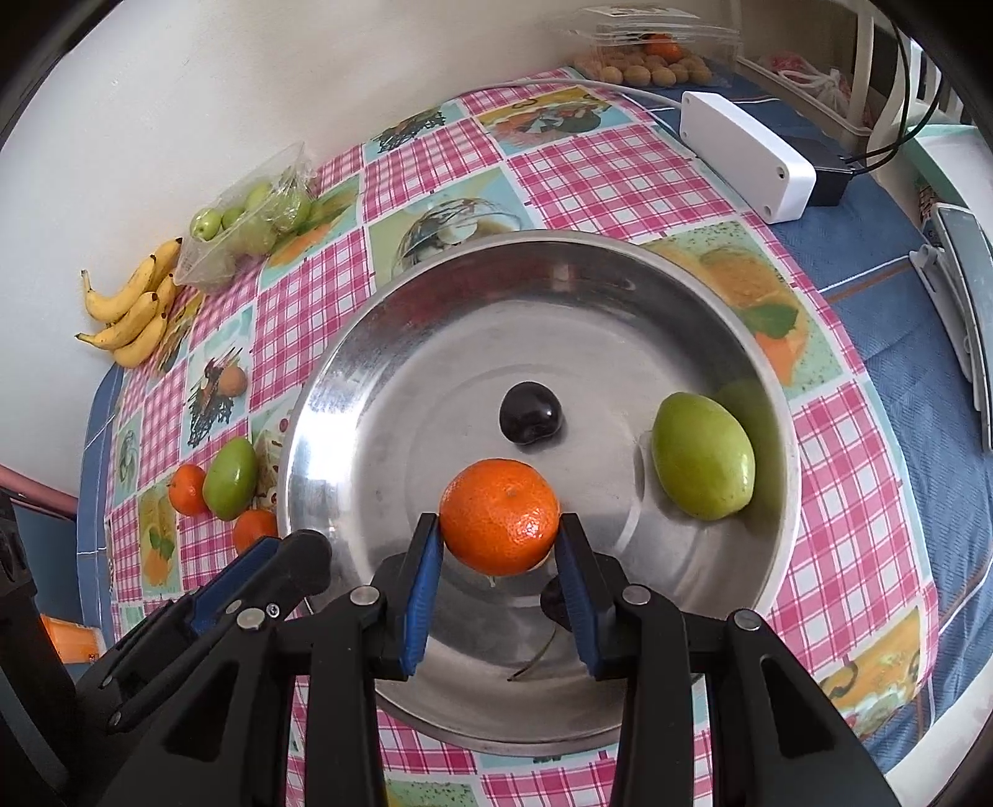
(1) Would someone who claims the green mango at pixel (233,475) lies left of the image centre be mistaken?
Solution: no
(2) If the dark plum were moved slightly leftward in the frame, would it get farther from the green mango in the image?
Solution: no
